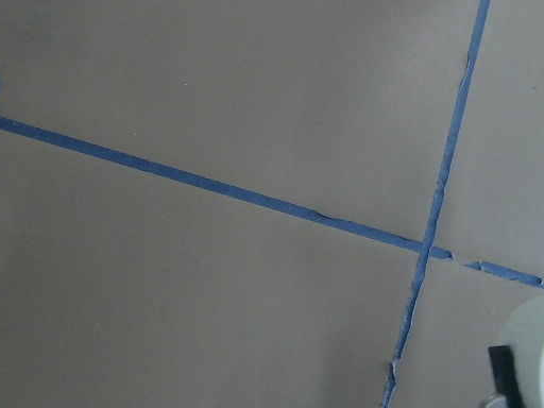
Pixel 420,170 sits 456 millimetres from the camera.
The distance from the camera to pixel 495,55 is 470 millimetres.
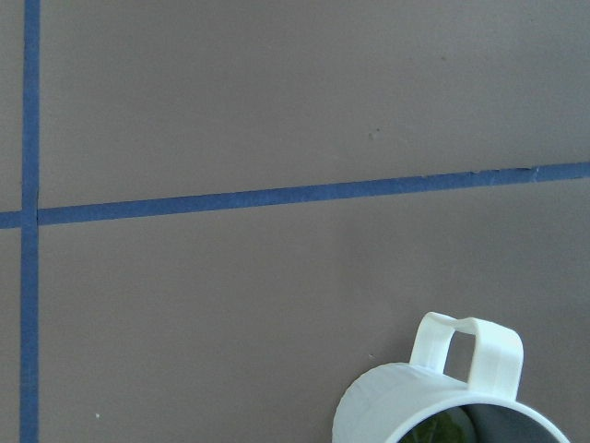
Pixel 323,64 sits 271 millimetres from the camera.
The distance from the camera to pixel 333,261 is 252 millimetres.
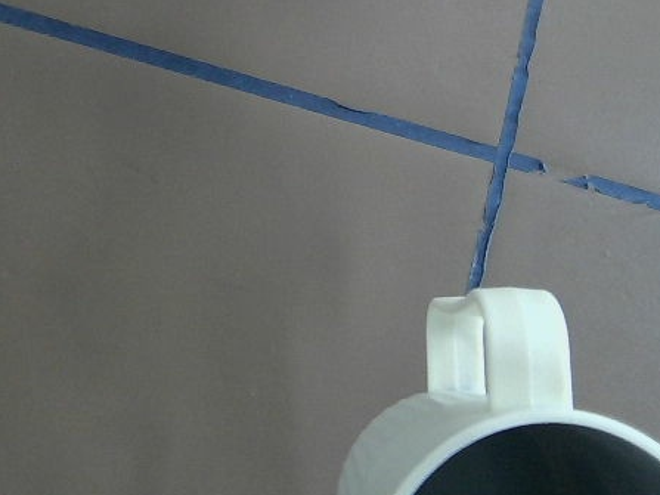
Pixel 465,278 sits 414 millimetres from the camera.
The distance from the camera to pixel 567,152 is 426 millimetres.
